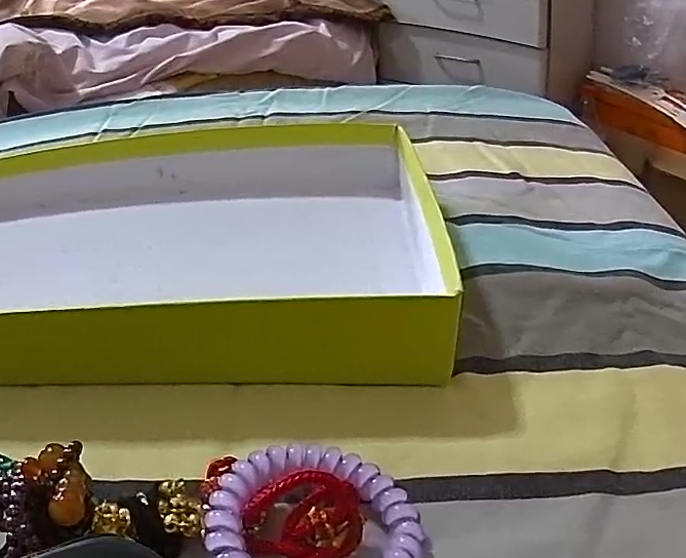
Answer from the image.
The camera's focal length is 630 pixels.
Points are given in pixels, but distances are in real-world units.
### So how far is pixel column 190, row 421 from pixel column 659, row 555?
Measured point to point, pixel column 190, row 421 and pixel column 659, row 555 are 14.4 cm apart.

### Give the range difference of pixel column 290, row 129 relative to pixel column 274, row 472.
From the camera, pixel column 290, row 129 is more distant than pixel column 274, row 472 by 15.9 cm.

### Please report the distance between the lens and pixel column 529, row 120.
Looking through the camera, pixel column 529, row 120 is about 42.3 cm away.

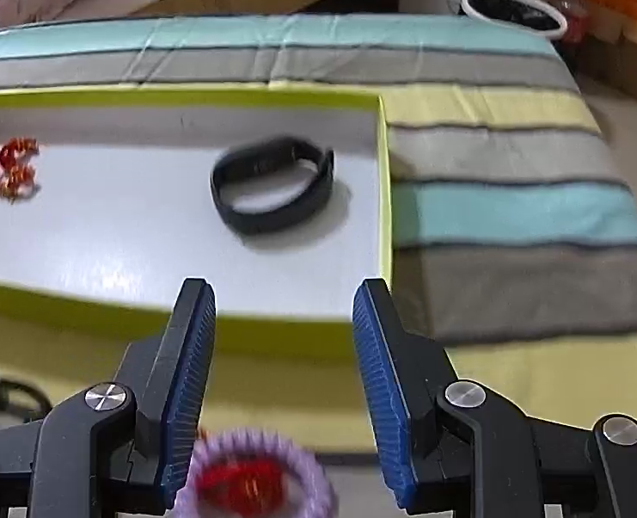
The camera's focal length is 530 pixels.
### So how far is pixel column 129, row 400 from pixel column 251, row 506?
Measured point to point, pixel column 129, row 400 and pixel column 251, row 506 are 11.1 cm apart.

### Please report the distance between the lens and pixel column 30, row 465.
Looking through the camera, pixel column 30, row 465 is about 6.8 cm away.

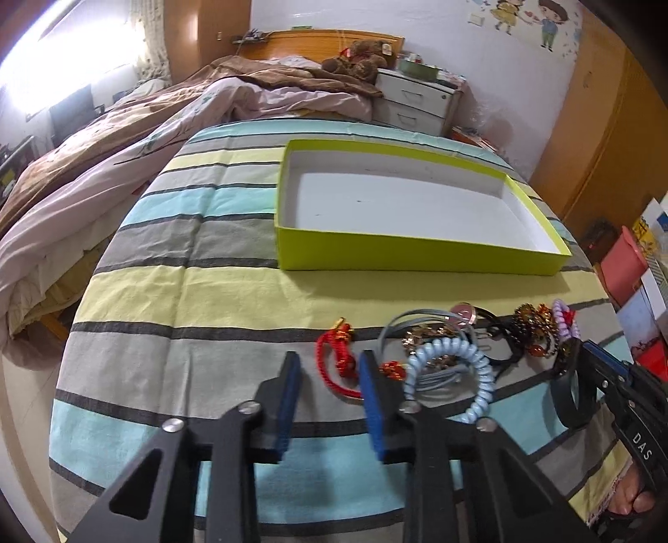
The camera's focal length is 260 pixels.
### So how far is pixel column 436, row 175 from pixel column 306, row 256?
Measured point to point, pixel column 436, row 175 and pixel column 306, row 256 are 21.1 cm apart.

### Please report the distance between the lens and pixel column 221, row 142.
Looking through the camera, pixel column 221, row 142 is about 29.0 cm away.

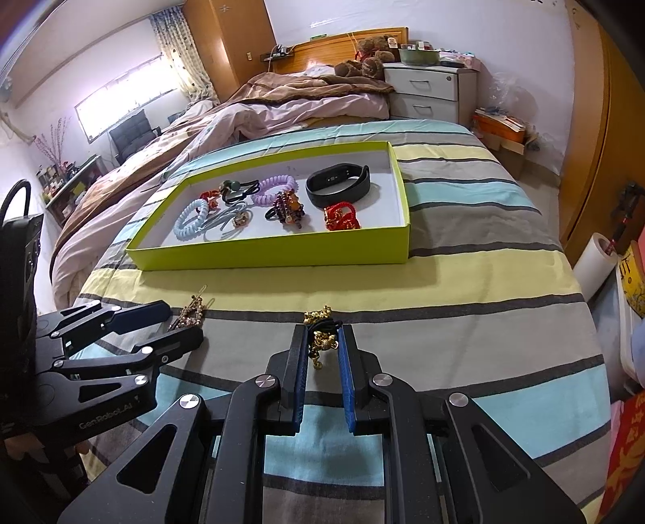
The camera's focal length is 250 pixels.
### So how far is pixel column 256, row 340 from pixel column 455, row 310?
Measured point to point, pixel column 256, row 340 and pixel column 455, row 310 are 12.7 cm apart.

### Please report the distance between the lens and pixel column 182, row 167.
Looking through the camera, pixel column 182, row 167 is about 45.1 cm away.

